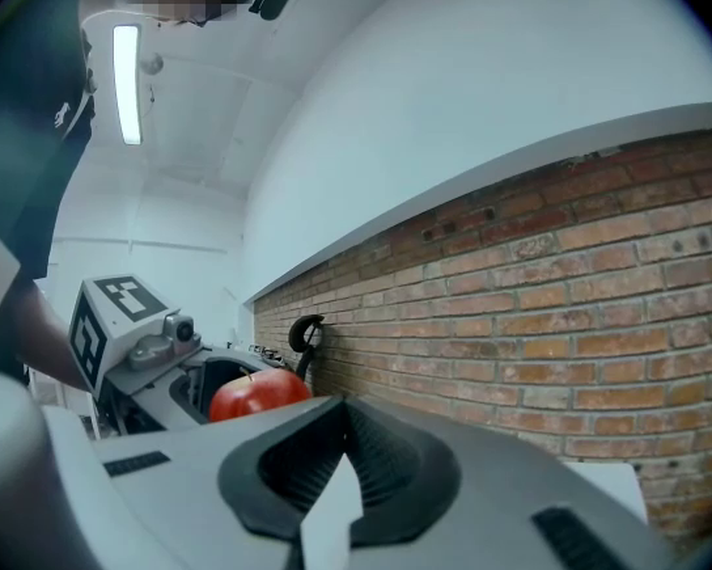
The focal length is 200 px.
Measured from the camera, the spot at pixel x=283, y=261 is 113.5cm away.
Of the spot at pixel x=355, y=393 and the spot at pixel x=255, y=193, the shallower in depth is the spot at pixel x=355, y=393.
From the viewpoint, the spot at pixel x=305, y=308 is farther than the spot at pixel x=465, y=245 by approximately 67.0cm.
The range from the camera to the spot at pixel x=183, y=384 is 11.9cm.
